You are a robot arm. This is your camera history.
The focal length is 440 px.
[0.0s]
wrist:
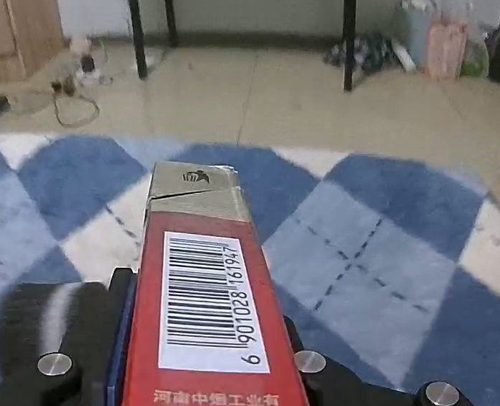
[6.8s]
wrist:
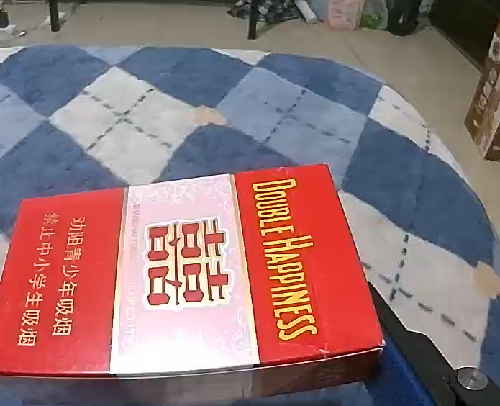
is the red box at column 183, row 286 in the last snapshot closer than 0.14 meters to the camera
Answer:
Yes.
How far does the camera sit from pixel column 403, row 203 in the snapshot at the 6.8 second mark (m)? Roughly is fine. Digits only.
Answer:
0.3
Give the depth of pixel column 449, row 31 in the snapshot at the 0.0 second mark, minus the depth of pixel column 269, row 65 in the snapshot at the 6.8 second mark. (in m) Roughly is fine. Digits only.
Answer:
1.2
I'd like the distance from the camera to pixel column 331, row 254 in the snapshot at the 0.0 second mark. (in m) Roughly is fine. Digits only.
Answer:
0.3
